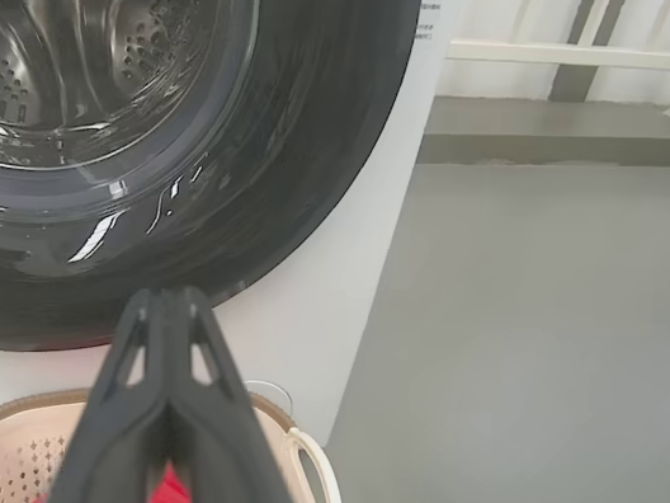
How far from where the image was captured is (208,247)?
439mm

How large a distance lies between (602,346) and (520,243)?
27.4 cm

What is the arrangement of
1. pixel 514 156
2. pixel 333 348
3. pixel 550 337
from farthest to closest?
pixel 514 156 → pixel 550 337 → pixel 333 348

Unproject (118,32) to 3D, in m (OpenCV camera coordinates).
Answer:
(-0.146, -0.152, 0.397)

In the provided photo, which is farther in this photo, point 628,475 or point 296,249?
point 628,475

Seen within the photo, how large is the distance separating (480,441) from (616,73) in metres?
1.278

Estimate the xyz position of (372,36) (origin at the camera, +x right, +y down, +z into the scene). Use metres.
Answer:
(0.023, -0.133, 0.392)

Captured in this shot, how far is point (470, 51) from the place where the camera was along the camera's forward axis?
145.6 centimetres

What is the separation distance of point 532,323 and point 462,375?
7.37 inches

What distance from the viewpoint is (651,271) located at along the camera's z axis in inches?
47.49

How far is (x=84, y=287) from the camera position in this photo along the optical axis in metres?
0.425

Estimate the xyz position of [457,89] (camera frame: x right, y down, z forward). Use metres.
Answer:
(0.300, -0.409, 1.655)

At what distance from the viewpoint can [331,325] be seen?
579mm

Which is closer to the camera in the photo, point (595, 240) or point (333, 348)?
point (333, 348)

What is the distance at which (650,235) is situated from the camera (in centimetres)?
132.2

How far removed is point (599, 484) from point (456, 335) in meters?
0.245

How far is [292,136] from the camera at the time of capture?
0.419 metres

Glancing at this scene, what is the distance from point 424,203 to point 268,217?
0.869 metres

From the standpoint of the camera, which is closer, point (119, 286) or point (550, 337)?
point (119, 286)

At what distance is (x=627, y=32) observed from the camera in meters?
1.613

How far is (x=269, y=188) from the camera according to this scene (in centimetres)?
43.2

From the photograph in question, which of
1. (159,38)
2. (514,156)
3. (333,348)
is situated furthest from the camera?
(514,156)

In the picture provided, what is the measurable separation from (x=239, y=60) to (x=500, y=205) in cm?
99.1
